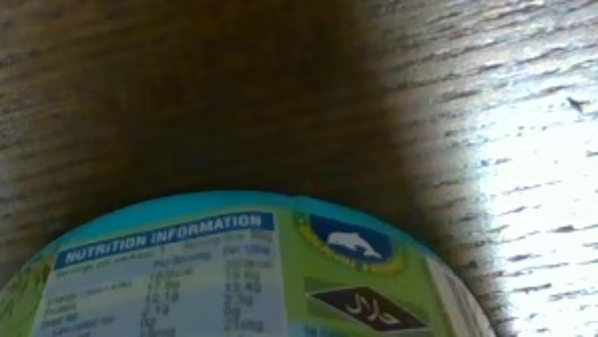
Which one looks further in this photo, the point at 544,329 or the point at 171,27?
the point at 544,329

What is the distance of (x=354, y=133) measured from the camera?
2.94 inches

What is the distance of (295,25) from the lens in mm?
67

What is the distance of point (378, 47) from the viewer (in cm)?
6.9

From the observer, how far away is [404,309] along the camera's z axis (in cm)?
6.7

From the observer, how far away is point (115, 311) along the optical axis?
0.063m

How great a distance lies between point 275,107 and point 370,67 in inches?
0.43

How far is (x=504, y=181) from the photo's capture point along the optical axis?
0.080 metres

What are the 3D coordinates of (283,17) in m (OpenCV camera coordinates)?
(-0.002, -0.015, 0.067)

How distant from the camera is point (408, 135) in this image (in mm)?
76

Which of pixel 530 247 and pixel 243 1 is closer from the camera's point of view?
pixel 243 1

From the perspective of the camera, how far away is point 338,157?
7.6 centimetres

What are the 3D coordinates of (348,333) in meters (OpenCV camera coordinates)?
(0.005, 0.016, 0.062)

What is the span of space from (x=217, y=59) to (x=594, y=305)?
0.207 feet

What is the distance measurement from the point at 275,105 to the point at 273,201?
0.44 inches

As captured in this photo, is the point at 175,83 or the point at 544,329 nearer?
the point at 175,83

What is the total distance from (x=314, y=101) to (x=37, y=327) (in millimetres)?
38

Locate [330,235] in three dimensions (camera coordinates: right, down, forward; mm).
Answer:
(3, 7, 72)

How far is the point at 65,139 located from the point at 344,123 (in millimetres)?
31

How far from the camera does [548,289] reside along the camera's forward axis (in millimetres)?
90
